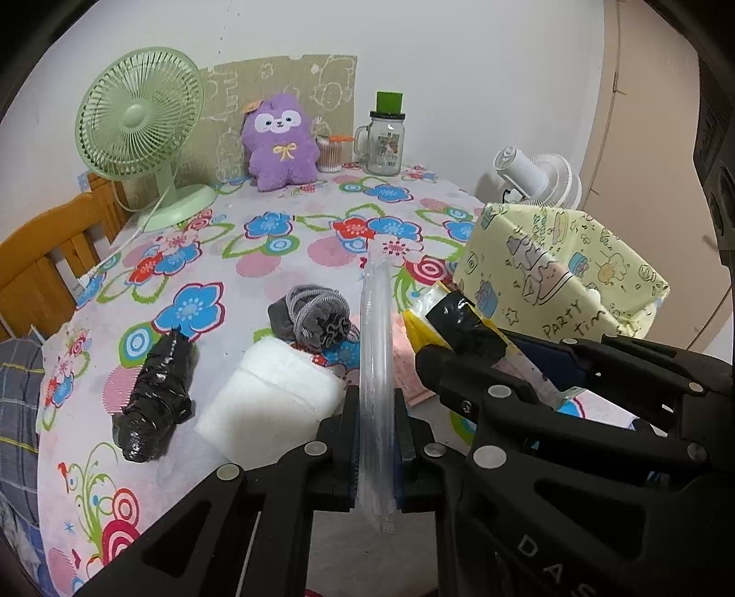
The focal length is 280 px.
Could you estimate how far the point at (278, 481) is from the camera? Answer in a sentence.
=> The point at (278, 481) sits 2.5 inches from the camera.
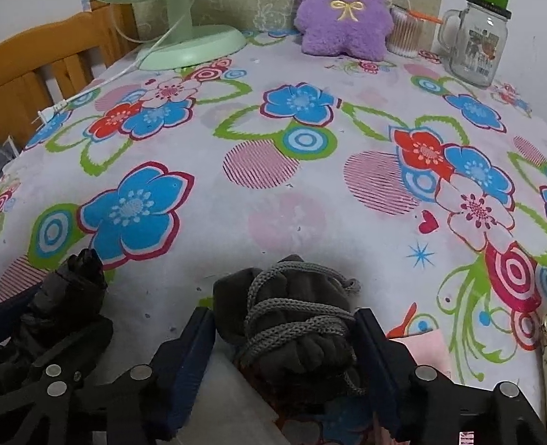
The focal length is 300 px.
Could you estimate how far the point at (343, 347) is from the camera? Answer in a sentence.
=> The point at (343, 347) sits 3.7 inches from the camera.
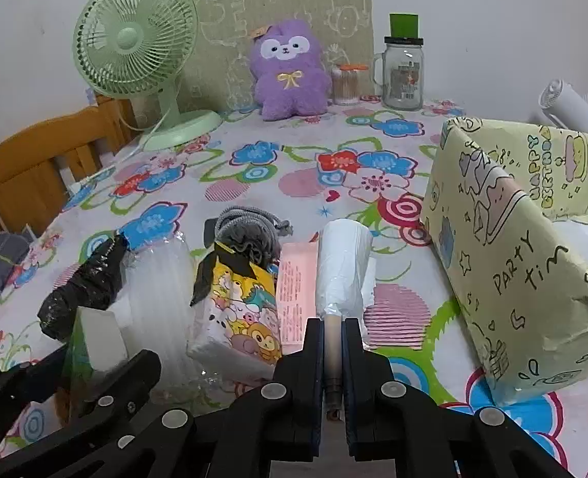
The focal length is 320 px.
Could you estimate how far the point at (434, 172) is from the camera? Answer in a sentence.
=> The point at (434, 172) sits 7.9 inches from the camera.
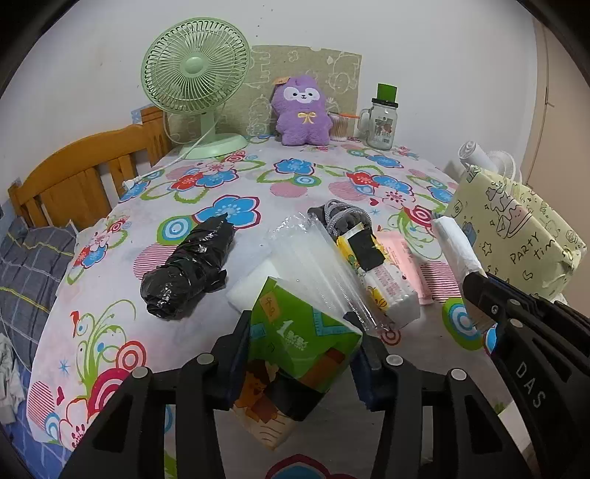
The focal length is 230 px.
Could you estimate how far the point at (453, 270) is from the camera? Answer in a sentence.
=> The point at (453, 270) sits 5.5 inches from the camera.
